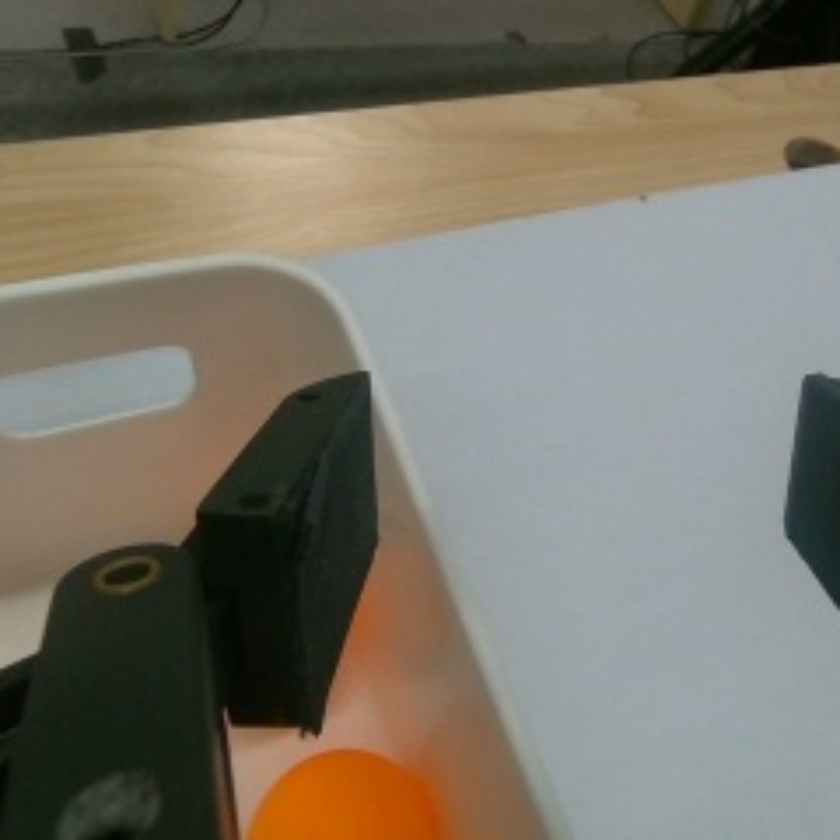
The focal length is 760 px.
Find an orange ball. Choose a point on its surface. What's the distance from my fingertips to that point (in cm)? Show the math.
Where the fingertips would meet: pixel (575, 433), depth ≈ 11.2 cm
Orange ball: pixel (344, 796), depth ≈ 16.3 cm
Forward = object depth − fingertip depth = 16.3 − 11.2 = 5.1 cm
Right of the fingertips ≈ -4.5 cm
Down from the fingertips ≈ 7.9 cm
Straight-line distance = √(forward² + right² + down²) = √(5.1² + (-4.5)² + 7.9²) = 10.4 cm
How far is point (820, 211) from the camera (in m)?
0.37
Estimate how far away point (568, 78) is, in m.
1.57
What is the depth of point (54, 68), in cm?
129.7
